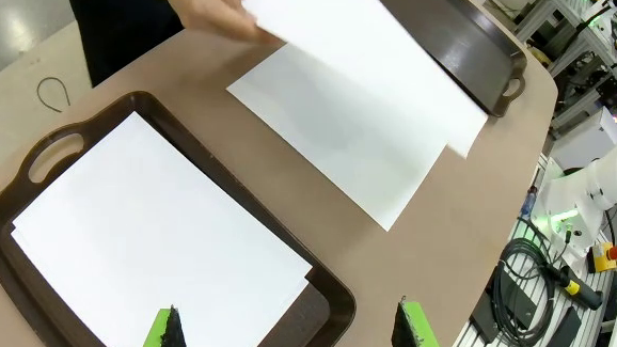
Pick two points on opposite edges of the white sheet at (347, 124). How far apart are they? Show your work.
Physical size ≈ 29.3 cm
Edge pixels: (271, 56), (418, 186)
Size in pixels = √((418 - 271)² + (186 - 56)²) = 196 px
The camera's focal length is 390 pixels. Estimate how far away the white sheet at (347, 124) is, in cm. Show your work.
Depth = focal length · physical size / size in pixels = 390 · 29.3 / 196 = 58.3 cm
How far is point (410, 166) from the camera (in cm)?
55.0
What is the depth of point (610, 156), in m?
0.616
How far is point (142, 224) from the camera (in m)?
0.425
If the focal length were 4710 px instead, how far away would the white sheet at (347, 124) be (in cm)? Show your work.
Depth = focal length · physical size / size in pixels = 4710 · 29.3 / 196 = 704.1 cm
